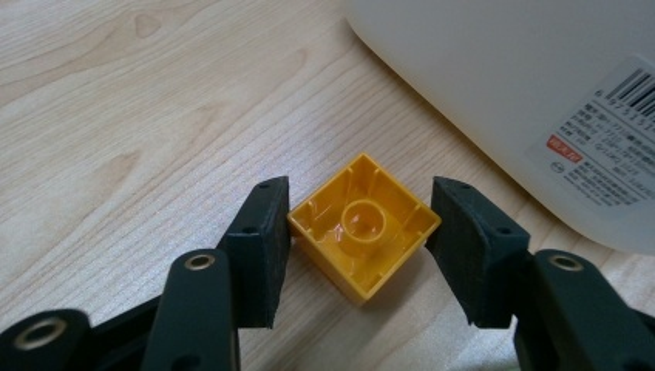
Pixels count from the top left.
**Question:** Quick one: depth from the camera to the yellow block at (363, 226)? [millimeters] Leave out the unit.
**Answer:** 96

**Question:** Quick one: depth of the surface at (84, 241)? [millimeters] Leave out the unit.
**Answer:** 109

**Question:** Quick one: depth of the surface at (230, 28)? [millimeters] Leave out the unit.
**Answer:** 155

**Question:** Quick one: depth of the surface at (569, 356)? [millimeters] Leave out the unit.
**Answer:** 50

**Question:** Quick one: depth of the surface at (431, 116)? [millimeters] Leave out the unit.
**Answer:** 140

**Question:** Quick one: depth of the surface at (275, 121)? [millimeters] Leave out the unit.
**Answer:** 134

